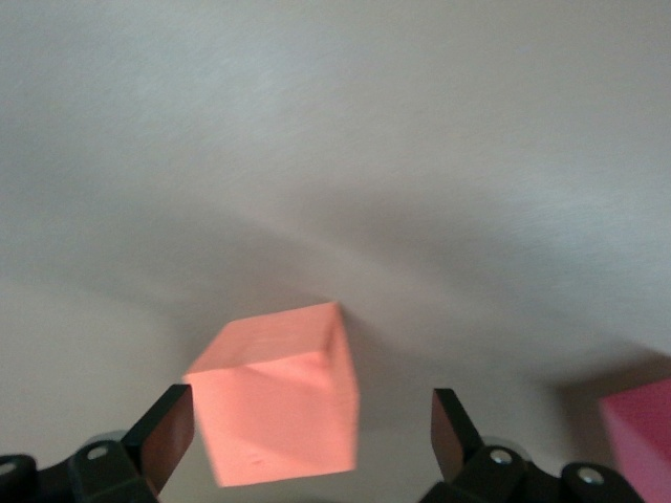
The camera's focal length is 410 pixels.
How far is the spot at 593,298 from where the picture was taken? 21.6cm.
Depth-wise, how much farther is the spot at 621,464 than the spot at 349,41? 4.6cm.
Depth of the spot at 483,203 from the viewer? 20.7cm.
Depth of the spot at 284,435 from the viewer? 17.6cm.
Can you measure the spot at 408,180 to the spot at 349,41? 7.2cm.
